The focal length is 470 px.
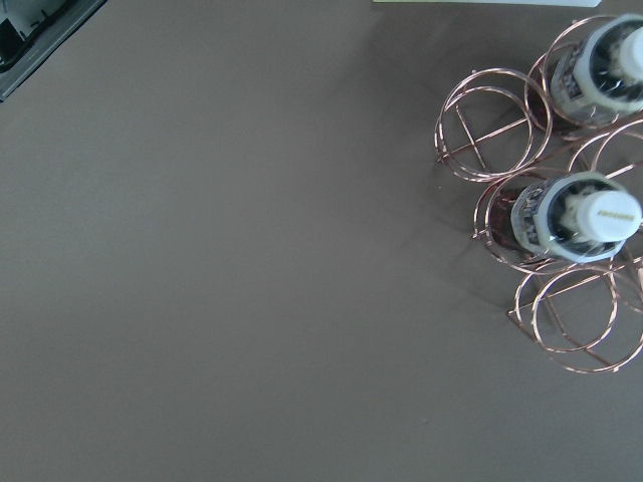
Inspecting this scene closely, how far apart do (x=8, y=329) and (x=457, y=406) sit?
57.1 centimetres

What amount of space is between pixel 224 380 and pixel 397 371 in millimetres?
205

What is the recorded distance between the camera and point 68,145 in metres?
0.587

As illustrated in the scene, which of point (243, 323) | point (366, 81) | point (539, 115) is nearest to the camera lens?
point (539, 115)

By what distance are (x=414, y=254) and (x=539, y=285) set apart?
0.436 ft

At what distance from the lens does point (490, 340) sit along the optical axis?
0.503 meters

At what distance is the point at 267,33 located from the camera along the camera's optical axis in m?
0.538

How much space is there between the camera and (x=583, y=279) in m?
0.485

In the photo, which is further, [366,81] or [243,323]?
[243,323]

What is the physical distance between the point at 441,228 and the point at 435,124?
114 millimetres

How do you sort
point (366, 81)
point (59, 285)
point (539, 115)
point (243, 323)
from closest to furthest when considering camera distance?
point (539, 115) < point (366, 81) < point (243, 323) < point (59, 285)

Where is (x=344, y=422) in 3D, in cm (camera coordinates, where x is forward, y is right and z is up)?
(53.4, 2.5, -20.4)

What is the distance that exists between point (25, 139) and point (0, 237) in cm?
13.3

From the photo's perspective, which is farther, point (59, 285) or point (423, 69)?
point (59, 285)

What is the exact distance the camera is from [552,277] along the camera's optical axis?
1.607 ft

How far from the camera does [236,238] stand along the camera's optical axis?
55.2 cm

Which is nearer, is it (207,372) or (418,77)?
(418,77)

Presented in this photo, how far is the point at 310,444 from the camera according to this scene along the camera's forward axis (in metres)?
0.541

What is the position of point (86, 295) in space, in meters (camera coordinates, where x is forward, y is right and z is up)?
(0.588, -0.296, -0.065)

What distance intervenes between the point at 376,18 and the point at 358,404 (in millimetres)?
430

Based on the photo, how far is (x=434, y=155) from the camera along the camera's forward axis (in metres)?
0.509

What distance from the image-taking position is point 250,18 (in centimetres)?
54.1

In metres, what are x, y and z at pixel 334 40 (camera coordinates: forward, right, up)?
(0.524, 0.014, 0.228)
